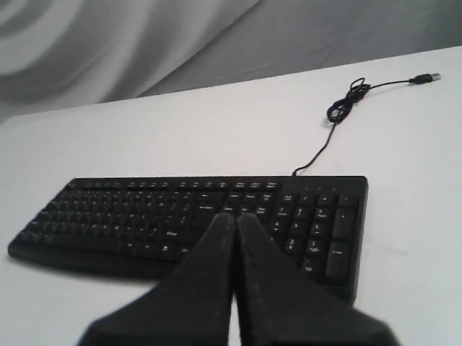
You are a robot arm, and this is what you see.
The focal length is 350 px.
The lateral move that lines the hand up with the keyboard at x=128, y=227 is 11.6 centimeters left.
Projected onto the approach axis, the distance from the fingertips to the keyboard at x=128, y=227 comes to 25.9 centimeters.
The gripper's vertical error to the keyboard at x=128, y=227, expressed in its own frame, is 14.4 centimeters down.
